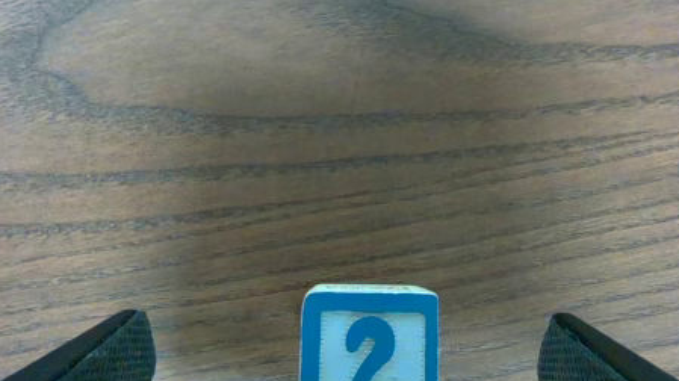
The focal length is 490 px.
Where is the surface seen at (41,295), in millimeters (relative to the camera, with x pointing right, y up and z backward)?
(-85, -30, -142)

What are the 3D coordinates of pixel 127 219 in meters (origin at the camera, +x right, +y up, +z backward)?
(-0.062, -0.008, -0.144)

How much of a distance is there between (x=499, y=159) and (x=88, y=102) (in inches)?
4.97

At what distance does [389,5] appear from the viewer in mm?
153

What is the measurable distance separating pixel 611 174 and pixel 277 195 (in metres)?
0.099

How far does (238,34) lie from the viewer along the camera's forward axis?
0.152 metres

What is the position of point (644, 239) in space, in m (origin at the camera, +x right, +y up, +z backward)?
(0.088, -0.014, -0.141)

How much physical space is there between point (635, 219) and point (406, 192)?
0.067 meters

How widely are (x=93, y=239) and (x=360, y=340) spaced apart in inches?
3.41

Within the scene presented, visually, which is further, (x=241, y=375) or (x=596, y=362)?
(x=241, y=375)

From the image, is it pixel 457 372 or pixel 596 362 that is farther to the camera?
pixel 457 372

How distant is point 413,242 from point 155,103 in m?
0.088

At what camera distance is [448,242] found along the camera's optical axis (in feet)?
0.465

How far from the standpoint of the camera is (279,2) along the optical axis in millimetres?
153

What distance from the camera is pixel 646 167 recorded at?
0.144 meters

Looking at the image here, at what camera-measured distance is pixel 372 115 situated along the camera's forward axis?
14.7 cm

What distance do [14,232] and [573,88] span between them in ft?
0.567

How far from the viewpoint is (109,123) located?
5.85 inches

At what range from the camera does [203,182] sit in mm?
145

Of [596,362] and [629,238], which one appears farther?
[629,238]

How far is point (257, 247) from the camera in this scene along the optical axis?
0.467 ft
